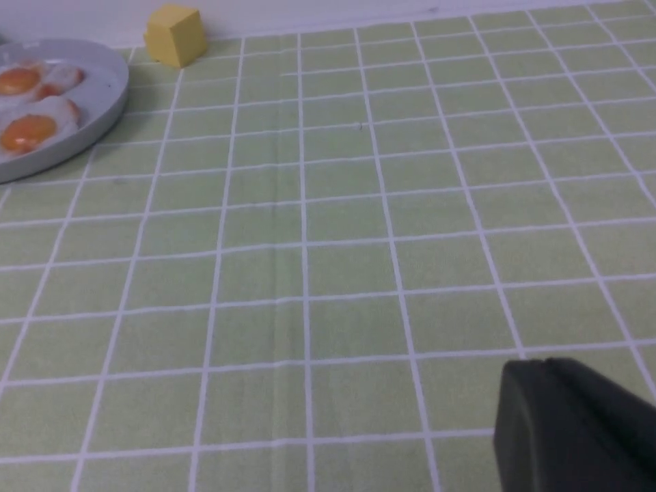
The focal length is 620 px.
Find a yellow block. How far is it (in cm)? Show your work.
Position in the image: (174, 36)
Edge pixels: (145, 43), (202, 28)
Size in pixels = sqrt((202 - 145)**2 + (43 - 28)**2) = 59 px
True size ~ 4.7 cm
Distance = focal length * true size / size in pixels = 620 * 4.7 / 59 = 49.4 cm
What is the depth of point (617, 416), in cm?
9.1
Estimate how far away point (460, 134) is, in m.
0.400
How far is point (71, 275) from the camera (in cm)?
34.0
